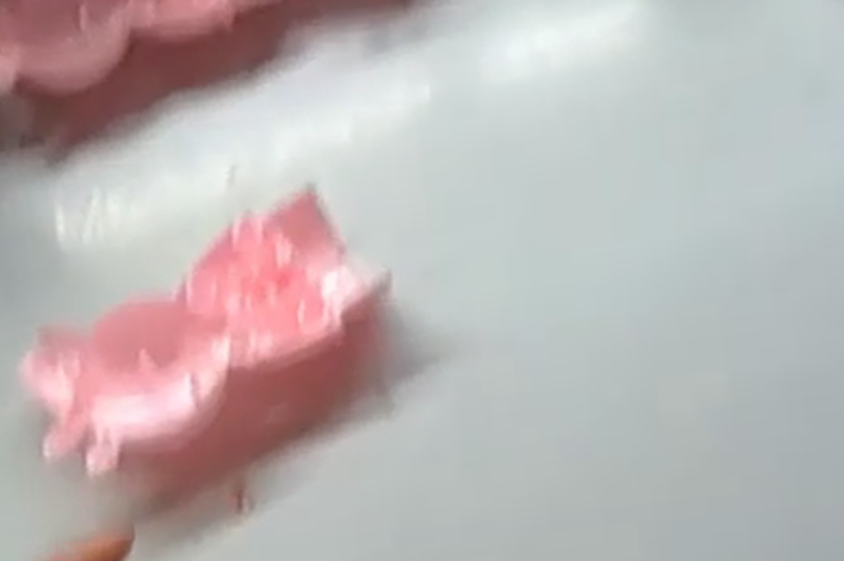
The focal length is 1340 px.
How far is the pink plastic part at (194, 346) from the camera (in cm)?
38.9
